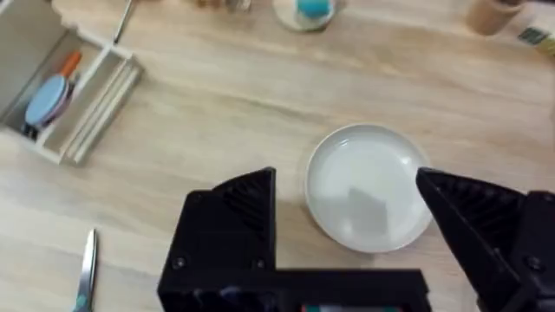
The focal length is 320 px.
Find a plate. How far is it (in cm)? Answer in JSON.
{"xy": [368, 199], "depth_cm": 44.4}
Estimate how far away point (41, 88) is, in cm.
45.0
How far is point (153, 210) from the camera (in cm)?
44.4
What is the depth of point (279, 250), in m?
0.430
